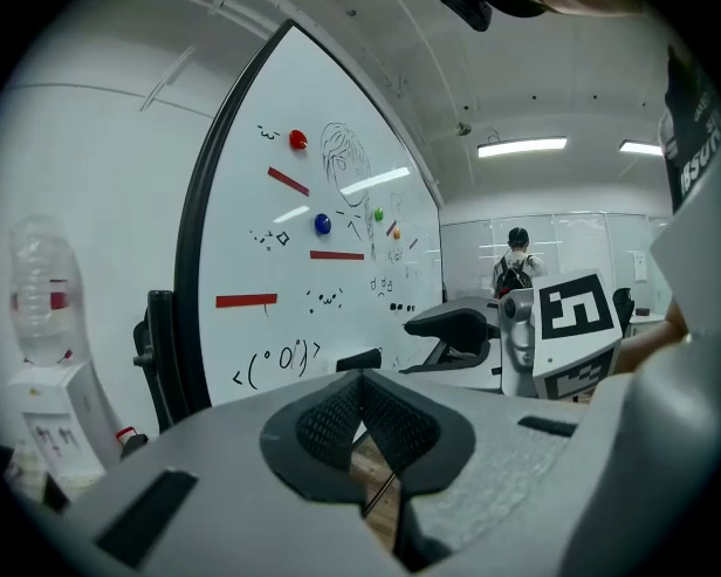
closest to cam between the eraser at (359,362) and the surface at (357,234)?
The eraser at (359,362) is closer.
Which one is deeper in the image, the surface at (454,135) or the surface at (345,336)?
The surface at (454,135), it's more distant.
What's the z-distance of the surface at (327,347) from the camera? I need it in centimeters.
25.1 cm or so.
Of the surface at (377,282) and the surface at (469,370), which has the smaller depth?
The surface at (469,370) is the nearer one.
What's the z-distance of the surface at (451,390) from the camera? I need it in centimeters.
Approximately 6.9 cm.
